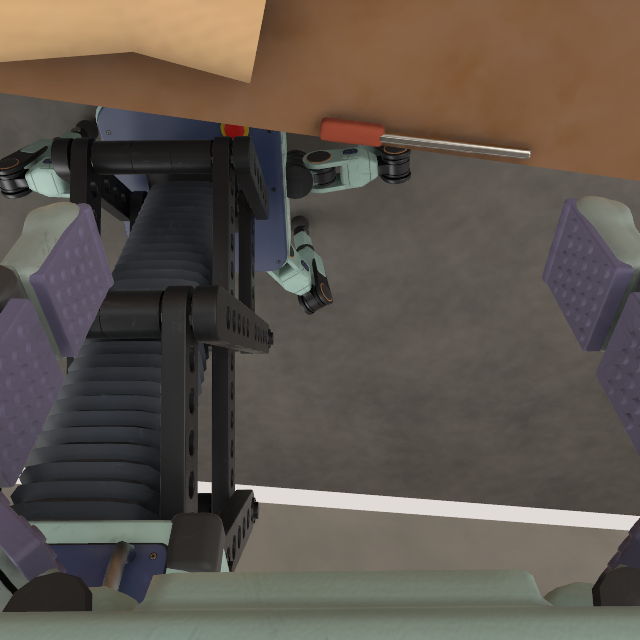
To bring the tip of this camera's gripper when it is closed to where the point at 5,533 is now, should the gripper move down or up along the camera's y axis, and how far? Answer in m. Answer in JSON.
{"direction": "down", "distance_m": 0.045}

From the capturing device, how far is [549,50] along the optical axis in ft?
1.373

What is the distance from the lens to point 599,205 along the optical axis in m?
0.125

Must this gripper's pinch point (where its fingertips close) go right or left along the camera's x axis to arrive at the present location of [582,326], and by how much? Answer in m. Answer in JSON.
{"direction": "right", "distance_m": 0.054}

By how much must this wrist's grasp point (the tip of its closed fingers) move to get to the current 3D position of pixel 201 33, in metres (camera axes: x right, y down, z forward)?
(-0.073, -0.152, 0.209)

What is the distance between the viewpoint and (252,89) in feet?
1.430

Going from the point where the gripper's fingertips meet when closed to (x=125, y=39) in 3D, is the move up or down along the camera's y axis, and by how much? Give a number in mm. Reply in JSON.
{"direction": "up", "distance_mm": 152}

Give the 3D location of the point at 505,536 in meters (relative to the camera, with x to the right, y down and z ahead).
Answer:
(0.732, 0.855, 2.295)

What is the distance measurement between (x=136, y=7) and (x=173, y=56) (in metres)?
0.035

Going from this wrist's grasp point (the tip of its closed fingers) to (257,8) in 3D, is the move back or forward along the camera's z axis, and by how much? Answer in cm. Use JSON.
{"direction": "forward", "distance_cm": 20.5}

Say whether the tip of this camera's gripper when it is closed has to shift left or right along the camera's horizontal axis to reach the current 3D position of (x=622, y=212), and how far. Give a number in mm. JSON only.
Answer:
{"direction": "right", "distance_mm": 63}

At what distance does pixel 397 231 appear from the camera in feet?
4.766

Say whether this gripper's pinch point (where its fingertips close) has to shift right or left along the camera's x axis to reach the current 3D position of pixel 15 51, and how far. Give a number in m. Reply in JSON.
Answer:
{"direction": "left", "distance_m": 0.190}

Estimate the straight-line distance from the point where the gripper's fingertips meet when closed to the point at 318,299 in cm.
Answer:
112.0

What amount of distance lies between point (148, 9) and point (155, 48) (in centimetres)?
2.4

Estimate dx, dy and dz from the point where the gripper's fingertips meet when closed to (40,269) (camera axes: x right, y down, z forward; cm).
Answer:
(-5.6, 0.9, -2.7)

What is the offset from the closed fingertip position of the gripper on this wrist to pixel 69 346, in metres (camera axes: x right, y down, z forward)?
(-0.054, 0.025, -0.017)

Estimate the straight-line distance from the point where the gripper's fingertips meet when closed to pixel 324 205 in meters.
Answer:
1.291

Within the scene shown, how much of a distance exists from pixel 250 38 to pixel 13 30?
140 millimetres

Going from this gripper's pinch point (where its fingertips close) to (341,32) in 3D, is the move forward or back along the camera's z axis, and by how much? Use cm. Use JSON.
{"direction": "forward", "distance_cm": 27.2}
